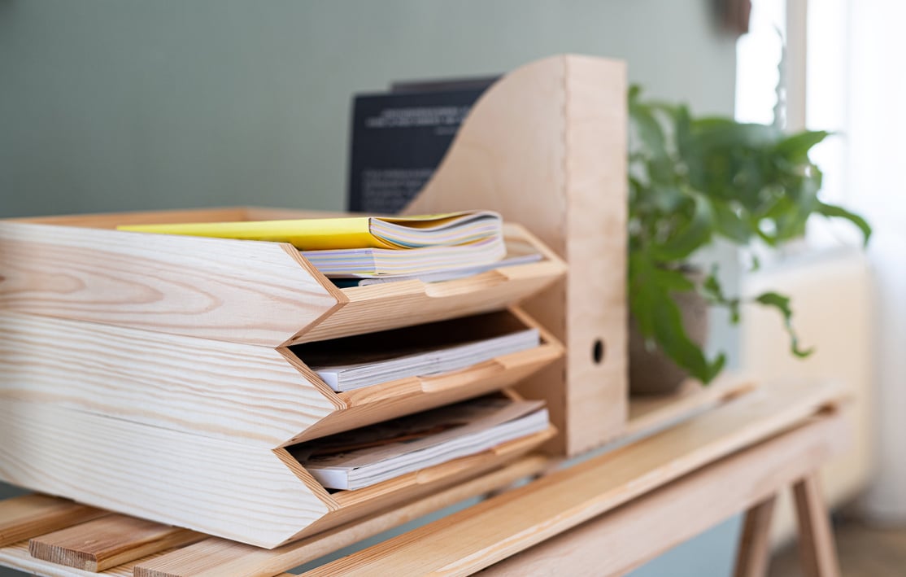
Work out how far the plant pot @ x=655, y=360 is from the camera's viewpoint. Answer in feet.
Around 4.6 feet.
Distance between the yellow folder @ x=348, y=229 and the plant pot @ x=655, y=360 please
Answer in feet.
About 1.6 feet apart.
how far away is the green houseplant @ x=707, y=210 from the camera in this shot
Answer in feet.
Depth: 4.4 feet.
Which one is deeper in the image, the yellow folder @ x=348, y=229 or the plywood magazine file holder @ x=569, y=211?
The plywood magazine file holder sits farther back.
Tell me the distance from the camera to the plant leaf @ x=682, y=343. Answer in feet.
It's roughly 4.5 feet from the lens.
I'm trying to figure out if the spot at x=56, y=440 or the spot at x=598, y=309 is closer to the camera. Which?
Closer: the spot at x=56, y=440
